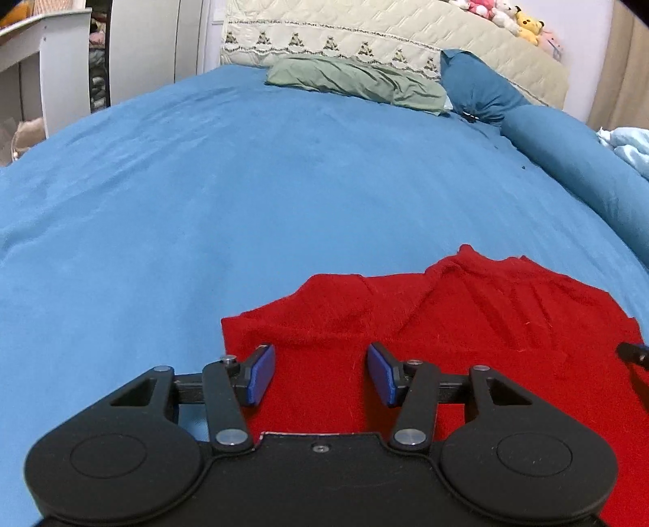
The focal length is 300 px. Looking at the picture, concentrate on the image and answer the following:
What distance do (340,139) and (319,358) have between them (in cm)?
40.4

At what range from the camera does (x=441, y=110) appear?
2.800 feet

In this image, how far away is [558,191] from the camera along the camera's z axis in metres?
0.546

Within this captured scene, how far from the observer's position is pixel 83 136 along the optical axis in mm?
331

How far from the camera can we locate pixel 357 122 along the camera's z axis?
0.562 meters

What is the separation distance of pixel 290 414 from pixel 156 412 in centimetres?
6.8

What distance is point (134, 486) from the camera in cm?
3.9

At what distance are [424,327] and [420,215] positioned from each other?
0.527 feet

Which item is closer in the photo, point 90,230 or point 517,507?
point 517,507

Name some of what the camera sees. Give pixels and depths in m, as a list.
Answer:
- blue bed sheet [243, 182]: 0.284 m
- green pillow [357, 81]: 0.839 m
- small red knitted garment [466, 316]: 0.189 m
- cream quilted headboard [365, 28]: 0.972 m

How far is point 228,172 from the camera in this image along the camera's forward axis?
296mm

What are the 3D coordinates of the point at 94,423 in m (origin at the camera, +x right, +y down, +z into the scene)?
(-0.057, 0.035, 0.054)

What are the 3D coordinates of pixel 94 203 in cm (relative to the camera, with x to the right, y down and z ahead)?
(-21.7, -7.7, 22.1)

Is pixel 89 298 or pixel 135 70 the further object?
pixel 135 70

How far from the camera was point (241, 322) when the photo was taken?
158 mm

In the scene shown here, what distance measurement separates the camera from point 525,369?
0.503 ft

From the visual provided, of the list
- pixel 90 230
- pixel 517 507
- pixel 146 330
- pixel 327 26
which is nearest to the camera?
pixel 517 507

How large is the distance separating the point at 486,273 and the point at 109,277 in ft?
0.927
